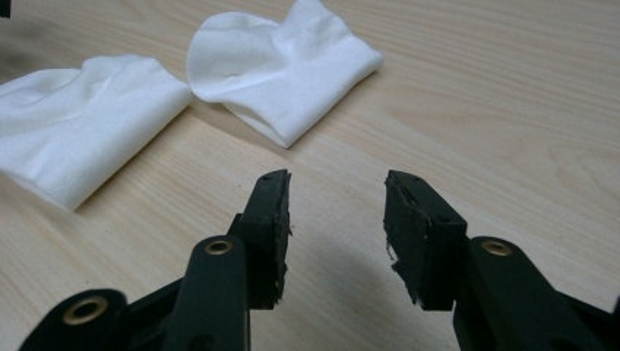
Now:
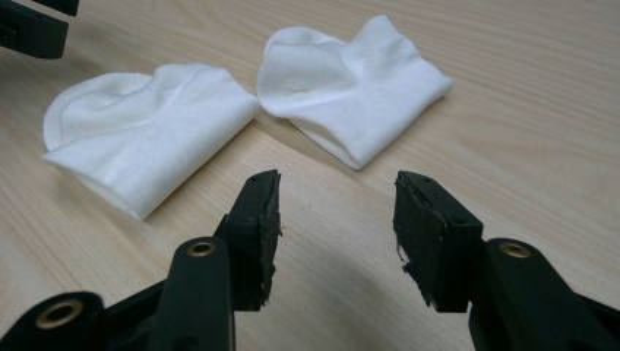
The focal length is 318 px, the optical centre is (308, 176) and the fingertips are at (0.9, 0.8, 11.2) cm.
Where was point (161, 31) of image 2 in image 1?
[99, 25]
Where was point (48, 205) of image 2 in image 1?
out of view
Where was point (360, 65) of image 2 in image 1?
[290, 45]
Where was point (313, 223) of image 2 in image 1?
[242, 202]
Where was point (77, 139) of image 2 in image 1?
[0, 137]
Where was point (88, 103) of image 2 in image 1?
[13, 100]
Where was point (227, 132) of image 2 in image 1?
[158, 120]
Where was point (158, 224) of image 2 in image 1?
[90, 214]
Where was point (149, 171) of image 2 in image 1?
[74, 163]
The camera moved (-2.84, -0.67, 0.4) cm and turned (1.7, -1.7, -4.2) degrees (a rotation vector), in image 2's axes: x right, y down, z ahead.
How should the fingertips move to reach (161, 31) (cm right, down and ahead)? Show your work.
Same point in image 1: (99, 25)
Lens distortion: small
Without the rotation = (99, 25) rotated by (-1.7, 1.7, 4.2) degrees = (126, 25)
Parallax in x = 126 - 161 = -35 px
Pixels from centre = 126 - 308 = -182 px
Depth = (focal length * move right - pixels from centre * move ahead) / parallax = (318 * (-2.84) - (-182) * 0.4) / (-35) = (-903.12 - (-72.8)) / (-35) = -830.32 / (-35) = 23.7 cm
Right of the camera: about -11.1 cm
Down from the camera: about -10.9 cm
Offset = (right, down, depth) - fingertips = (-11.1, -10.9, 23.7) - (0.9, 0.8, 11.2) = (-12.0, -11.7, 12.5) cm
Is that point where the fingertips would close? no
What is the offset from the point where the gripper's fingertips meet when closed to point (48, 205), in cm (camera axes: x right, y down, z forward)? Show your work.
Same point in image 1: out of view, so can't triangulate
Depth by eye: about 14.8 cm
Right of the camera = (x - centre x) * depth / focal length = (48 - 308) * 14.8 / 318 = -12.1 cm
Down from the camera = (y - centre y) * depth / focal length = (205 - 176) * 14.8 / 318 = 1.3 cm
Offset = (right, down, depth) - fingertips = (-12.1, 1.3, 14.8) - (0.9, 0.8, 11.2) = (-13.0, 0.5, 3.6) cm
Is that point where the fingertips would close? no
